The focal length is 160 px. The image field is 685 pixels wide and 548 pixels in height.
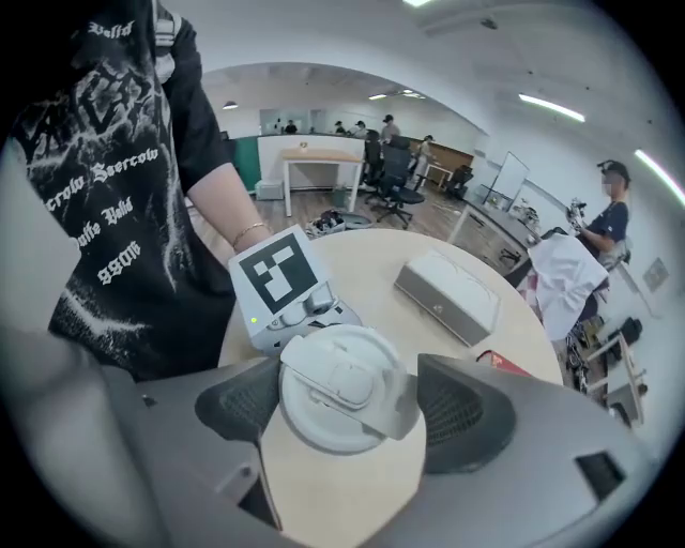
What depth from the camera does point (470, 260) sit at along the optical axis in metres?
0.55

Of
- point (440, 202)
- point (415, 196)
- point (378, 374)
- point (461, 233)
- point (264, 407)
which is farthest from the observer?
point (440, 202)

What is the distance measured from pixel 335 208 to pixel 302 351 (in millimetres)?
2574

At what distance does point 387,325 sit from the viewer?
12.98 inches

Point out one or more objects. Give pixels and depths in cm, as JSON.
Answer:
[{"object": "white lid", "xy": [339, 391], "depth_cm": 9.0}]

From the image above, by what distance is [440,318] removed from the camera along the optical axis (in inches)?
13.18

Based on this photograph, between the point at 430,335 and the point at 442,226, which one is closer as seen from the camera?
the point at 430,335

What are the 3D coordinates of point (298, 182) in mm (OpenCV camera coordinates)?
(-852, -1669, 2594)

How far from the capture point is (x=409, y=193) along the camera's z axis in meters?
2.05

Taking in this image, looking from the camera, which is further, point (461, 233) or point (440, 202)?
point (440, 202)

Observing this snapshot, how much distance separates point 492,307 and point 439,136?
621.3 centimetres

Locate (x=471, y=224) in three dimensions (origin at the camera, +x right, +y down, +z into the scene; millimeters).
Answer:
(2757, -1136, 2942)

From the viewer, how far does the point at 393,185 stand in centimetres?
201.5

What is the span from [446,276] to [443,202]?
4.33 meters

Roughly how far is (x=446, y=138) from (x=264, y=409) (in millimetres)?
6390

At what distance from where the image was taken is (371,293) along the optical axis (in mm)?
384

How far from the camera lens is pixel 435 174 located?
4499mm

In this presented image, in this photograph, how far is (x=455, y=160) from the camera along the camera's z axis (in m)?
3.74
